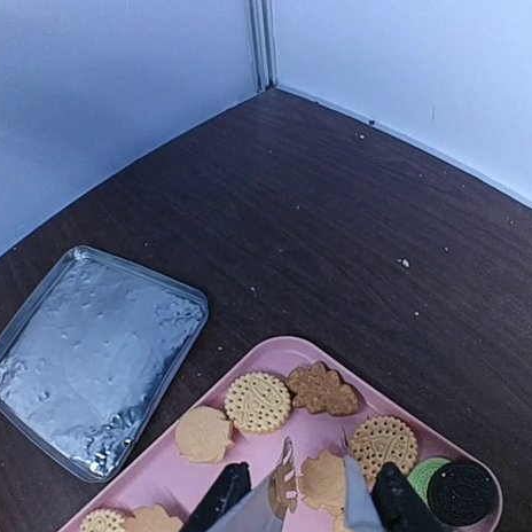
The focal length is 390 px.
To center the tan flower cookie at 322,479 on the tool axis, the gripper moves 1 cm right and 13 cm down.
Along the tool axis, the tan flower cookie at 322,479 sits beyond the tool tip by 9 cm.
